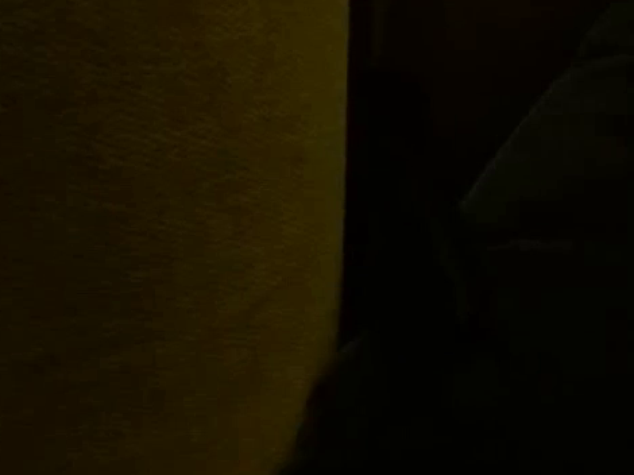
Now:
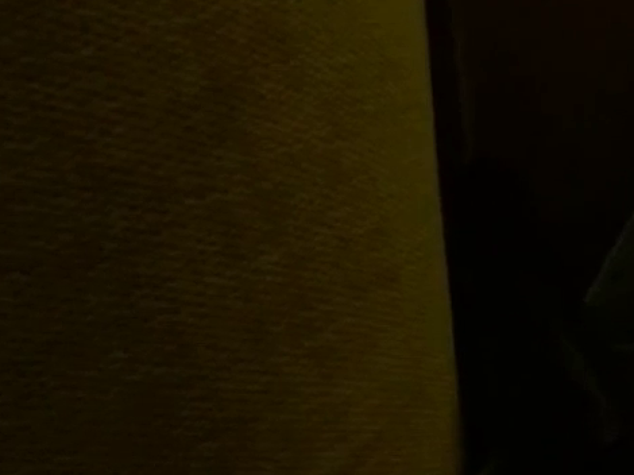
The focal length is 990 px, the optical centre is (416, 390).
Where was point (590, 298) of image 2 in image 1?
[464, 203]
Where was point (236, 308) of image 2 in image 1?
[174, 162]
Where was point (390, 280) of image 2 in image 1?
[300, 160]
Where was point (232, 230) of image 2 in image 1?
[178, 96]
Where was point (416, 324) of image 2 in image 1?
[316, 202]
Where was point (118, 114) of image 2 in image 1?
out of view
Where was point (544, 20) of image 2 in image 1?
out of view
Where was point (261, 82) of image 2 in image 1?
out of view
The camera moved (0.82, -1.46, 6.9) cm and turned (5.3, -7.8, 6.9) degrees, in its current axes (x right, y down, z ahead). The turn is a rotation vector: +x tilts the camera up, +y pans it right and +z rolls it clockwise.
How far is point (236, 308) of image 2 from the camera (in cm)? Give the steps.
Same point in image 1: (174, 162)
Lens distortion: small
Without the rotation = (174, 162) rotated by (-5.3, 7.8, -6.9) degrees = (296, 282)
Parallax in x = 296 − 236 = 60 px
Pixels from centre = 296 − 416 = -120 px
Depth = (focal length × move right − pixels from centre × move ahead) / parallax = (990 × 0.82 − (-120) × 6.9) / 60 = (811.8 − (-828)) / 60 = 1639.8 / 60 = 27.3 cm
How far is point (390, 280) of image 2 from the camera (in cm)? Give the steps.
Same point in image 1: (300, 160)
Lens distortion: small
Without the rotation = (300, 160) rotated by (-5.3, 7.8, -6.9) degrees = (415, 263)
Parallax in x = 415 − 390 = 25 px
Pixels from centre = 415 − 416 = -1 px
Depth = (focal length × move right − pixels from centre × move ahead) / parallax = (990 × 0.82 − (-1) × 6.9) / 25 = (811.8 − (-6.9)) / 25 = 818.7 / 25 = 32.7 cm
